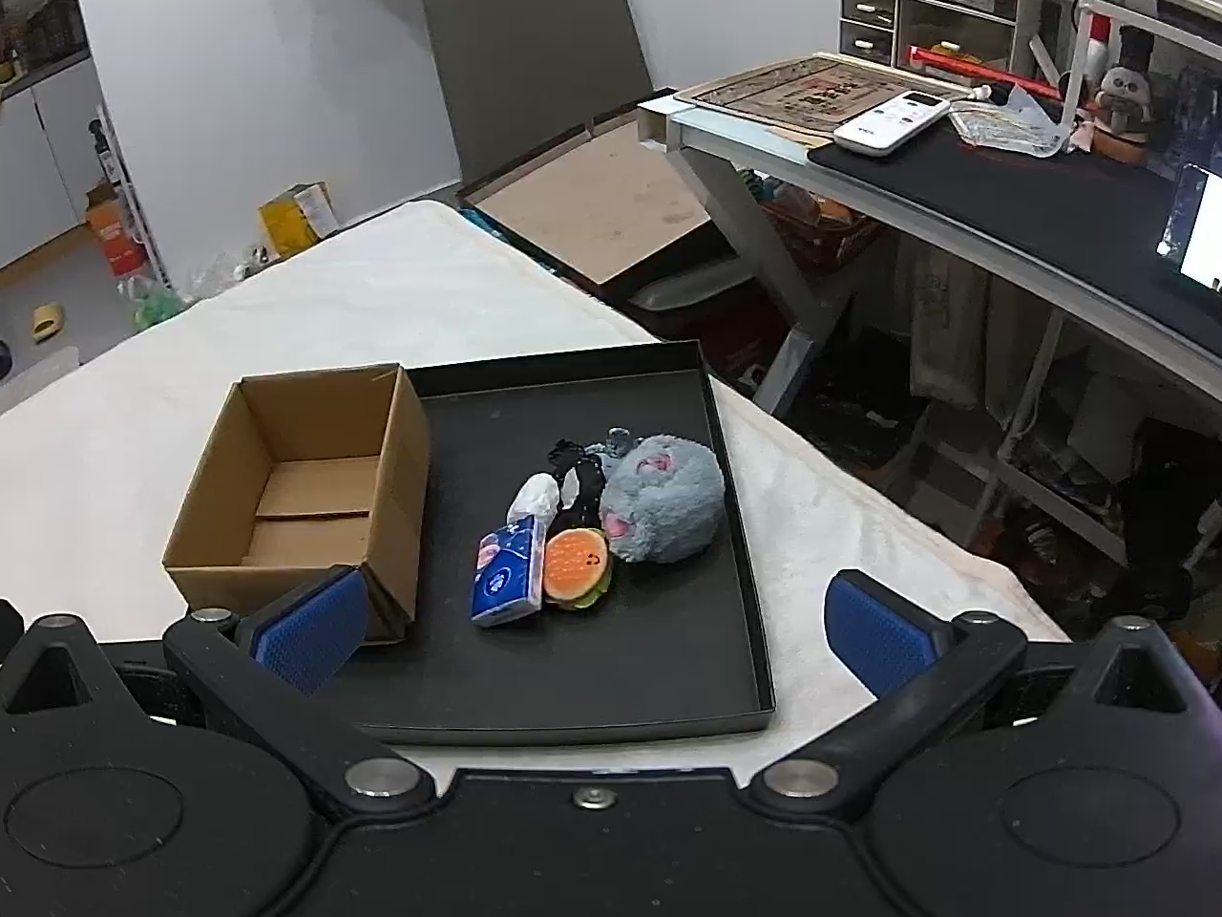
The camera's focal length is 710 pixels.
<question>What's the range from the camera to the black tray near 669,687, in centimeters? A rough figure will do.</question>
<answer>approx. 41 cm</answer>
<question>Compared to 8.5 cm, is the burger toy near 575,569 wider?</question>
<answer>no</answer>
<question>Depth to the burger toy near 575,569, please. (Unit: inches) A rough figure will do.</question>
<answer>approx. 18 in</answer>
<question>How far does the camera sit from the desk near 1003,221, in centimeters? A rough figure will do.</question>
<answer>approx. 38 cm</answer>
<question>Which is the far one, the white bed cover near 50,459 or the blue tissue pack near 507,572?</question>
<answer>the white bed cover</answer>
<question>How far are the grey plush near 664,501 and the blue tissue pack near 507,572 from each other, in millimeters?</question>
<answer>approx. 110 mm</answer>
